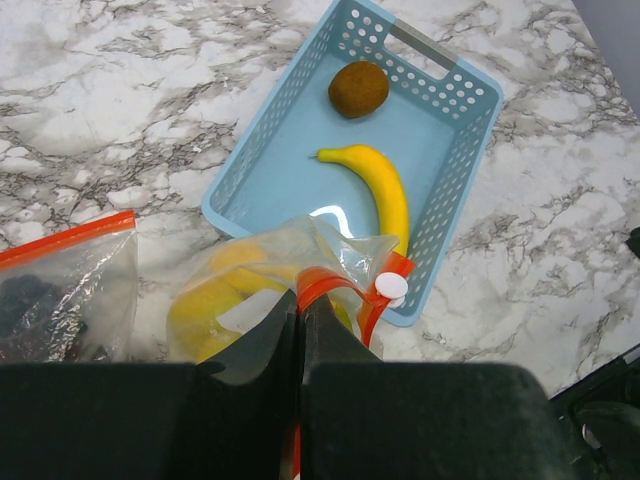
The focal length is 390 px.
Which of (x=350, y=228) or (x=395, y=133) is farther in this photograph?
(x=395, y=133)

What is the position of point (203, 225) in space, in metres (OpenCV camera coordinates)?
(-0.120, -0.020, 0.391)

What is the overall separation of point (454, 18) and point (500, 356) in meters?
0.461

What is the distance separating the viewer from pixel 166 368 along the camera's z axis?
3.3 cm

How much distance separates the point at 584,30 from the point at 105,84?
69.6 centimetres

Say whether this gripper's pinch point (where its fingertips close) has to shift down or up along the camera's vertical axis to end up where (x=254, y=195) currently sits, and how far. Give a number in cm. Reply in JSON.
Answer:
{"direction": "up", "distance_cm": 7.1}

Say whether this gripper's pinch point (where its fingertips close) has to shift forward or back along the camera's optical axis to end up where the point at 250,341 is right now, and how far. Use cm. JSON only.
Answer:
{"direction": "back", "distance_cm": 5.9}

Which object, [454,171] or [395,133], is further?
[395,133]

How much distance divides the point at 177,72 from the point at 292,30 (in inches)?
5.96

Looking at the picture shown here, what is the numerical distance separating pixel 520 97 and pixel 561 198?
15.3 cm

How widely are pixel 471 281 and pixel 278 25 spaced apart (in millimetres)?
384

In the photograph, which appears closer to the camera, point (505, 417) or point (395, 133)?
point (505, 417)

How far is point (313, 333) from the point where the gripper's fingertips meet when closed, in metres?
0.054

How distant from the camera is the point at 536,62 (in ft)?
1.872

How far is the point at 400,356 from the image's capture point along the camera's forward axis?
41.1 cm

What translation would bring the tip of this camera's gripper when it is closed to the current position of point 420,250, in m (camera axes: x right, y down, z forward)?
(0.105, -0.013, 0.249)

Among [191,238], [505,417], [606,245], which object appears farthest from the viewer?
[606,245]

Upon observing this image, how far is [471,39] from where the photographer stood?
548 millimetres

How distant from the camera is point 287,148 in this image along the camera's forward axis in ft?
1.420

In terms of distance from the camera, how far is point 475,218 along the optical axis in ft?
1.565

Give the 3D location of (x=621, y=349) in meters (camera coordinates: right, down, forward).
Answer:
(0.372, 0.130, 0.484)

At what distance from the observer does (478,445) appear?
2.9 cm

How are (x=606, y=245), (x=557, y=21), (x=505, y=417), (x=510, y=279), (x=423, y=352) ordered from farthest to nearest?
(x=557, y=21)
(x=606, y=245)
(x=510, y=279)
(x=423, y=352)
(x=505, y=417)

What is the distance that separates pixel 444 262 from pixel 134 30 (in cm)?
43.2

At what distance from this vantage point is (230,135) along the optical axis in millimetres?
424

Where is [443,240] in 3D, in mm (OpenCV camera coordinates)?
(111, -5, 363)

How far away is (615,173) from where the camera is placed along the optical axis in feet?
1.822
